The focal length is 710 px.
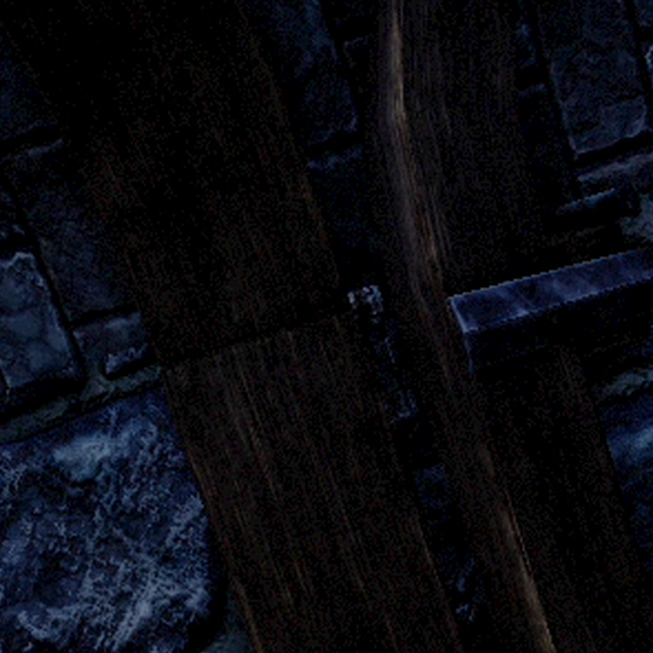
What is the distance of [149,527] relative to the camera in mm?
1475

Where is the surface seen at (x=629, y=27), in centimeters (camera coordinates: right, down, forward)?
(54, -52, 125)

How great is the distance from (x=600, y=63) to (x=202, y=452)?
104 cm

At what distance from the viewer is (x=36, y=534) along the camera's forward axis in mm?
1531

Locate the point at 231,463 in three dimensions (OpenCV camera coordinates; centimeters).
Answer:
(-18, 28, 142)

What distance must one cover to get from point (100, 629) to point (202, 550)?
0.28m

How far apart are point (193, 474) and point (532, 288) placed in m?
0.76

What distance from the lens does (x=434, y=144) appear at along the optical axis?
3.88 feet

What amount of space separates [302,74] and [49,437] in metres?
0.87

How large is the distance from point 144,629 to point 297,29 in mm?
1193

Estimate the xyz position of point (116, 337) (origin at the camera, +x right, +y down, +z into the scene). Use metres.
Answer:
(-0.40, 0.03, 1.50)

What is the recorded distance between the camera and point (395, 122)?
3.91 feet

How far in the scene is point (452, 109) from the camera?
1.20m

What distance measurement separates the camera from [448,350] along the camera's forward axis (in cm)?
115

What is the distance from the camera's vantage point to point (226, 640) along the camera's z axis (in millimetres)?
1430

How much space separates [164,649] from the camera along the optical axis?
4.79 feet

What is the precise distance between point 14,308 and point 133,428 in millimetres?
326

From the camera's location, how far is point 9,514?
1545mm
